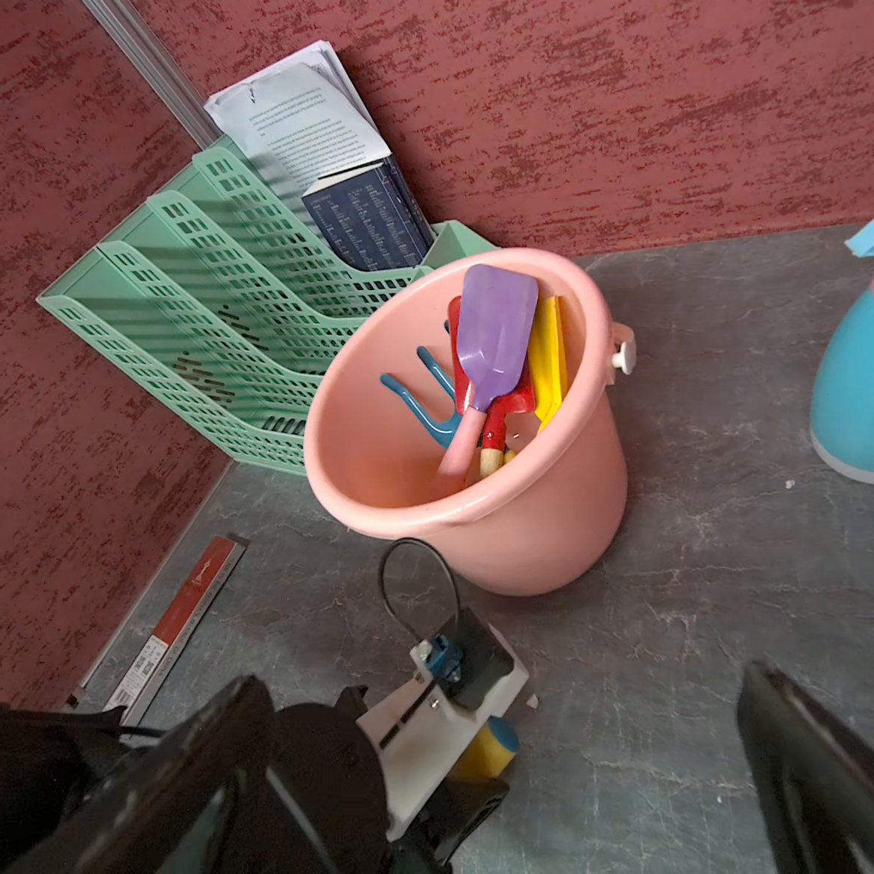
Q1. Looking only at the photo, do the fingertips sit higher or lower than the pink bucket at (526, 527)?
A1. lower

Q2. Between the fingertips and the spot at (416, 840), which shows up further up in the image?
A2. the fingertips

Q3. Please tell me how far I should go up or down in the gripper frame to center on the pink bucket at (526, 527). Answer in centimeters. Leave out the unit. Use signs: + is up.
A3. -9.7

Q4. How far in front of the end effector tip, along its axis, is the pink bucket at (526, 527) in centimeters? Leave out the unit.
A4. 17.3

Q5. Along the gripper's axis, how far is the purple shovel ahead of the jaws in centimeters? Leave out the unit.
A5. 30.7

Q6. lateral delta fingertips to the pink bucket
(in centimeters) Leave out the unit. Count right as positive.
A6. 1.4

